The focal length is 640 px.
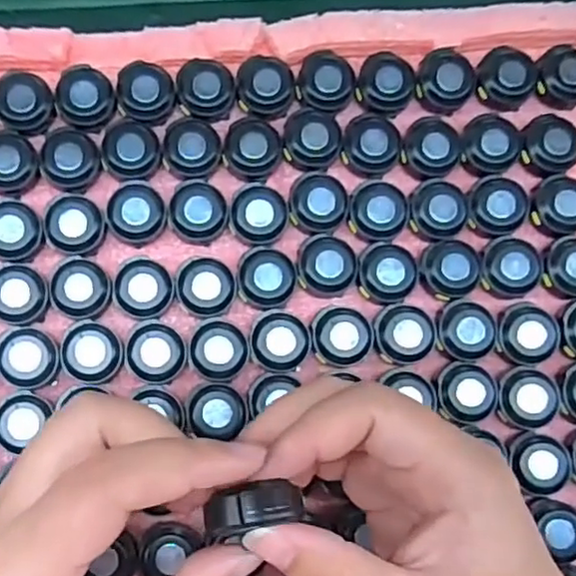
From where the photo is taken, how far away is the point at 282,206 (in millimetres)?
324

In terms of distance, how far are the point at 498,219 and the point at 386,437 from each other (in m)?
0.185

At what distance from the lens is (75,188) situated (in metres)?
0.319

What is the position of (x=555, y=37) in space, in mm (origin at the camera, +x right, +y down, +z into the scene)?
(137, -128, 364)

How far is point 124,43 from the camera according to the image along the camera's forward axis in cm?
33.8

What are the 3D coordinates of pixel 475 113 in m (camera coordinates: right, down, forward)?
(0.096, -0.089, 0.356)

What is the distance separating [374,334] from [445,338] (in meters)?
0.035

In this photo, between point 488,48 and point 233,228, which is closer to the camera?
point 233,228

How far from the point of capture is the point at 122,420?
0.179 meters

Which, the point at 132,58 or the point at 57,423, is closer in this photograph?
the point at 57,423

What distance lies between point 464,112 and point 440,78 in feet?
0.075

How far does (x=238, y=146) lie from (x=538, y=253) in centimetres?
15.9

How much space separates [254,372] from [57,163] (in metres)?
0.142

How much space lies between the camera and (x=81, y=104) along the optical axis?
1.056 ft

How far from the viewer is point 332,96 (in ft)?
1.110

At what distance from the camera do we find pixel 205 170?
32.4 cm

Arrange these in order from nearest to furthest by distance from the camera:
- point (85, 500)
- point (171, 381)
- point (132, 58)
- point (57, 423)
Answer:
1. point (85, 500)
2. point (57, 423)
3. point (171, 381)
4. point (132, 58)

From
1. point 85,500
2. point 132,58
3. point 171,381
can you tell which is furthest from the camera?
point 132,58

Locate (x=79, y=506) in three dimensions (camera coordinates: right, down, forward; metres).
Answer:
(-0.052, 0.055, 0.153)

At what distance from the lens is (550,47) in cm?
36.4

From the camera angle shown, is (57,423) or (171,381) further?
(171,381)

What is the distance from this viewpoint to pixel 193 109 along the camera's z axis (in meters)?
0.331

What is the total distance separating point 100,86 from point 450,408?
0.774ft
